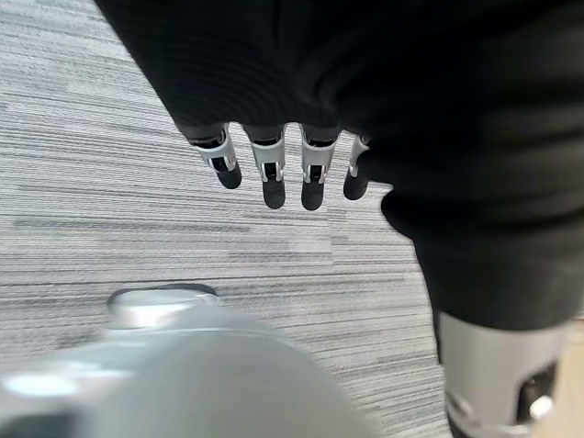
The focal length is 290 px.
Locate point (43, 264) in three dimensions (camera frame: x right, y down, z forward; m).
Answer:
(-0.403, 0.075, 0.472)

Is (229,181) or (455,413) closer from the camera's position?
(455,413)

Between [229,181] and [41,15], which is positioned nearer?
[229,181]

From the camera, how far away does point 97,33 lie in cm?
59.7

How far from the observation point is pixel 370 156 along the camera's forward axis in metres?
0.071

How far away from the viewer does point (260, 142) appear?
121mm

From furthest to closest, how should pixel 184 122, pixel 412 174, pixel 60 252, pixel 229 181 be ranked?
pixel 60 252 → pixel 229 181 → pixel 184 122 → pixel 412 174

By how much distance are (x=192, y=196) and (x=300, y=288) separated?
28.1cm

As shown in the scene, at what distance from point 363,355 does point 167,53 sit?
0.619m

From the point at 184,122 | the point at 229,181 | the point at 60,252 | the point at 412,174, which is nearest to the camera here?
the point at 412,174

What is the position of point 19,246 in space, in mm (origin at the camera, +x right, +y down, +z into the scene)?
(-437, 45, 467)

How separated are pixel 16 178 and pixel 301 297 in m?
0.529

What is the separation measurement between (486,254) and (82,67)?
0.738 meters

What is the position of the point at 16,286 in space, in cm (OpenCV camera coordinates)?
(-43.1, 10.6, 45.2)

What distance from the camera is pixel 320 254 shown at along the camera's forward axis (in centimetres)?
58.5

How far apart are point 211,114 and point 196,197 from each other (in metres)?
0.520

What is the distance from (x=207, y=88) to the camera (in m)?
0.072

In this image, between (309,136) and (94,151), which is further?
(94,151)

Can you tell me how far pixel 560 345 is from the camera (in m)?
0.063

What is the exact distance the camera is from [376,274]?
2.048ft

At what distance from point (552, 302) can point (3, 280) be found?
2.108 feet

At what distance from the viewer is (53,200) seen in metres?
0.501

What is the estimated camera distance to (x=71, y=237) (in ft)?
1.622
